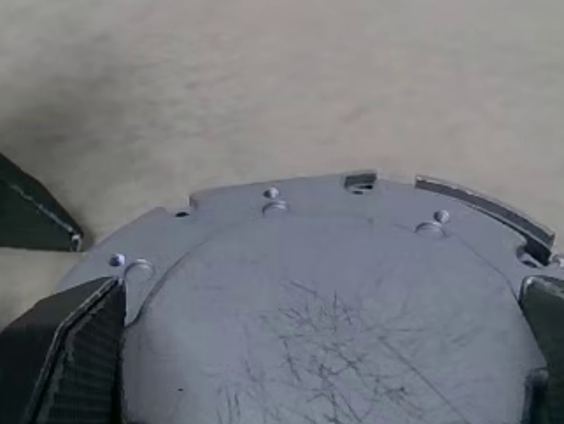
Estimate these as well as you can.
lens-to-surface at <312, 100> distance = 6.3 in
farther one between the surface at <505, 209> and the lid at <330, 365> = the surface at <505, 209>
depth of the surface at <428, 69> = 6.4 in
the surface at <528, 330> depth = 3.9 in
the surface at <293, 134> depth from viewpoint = 6.0 in
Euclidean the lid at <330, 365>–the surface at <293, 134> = 2.7 in
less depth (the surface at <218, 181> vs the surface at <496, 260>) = the surface at <496, 260>
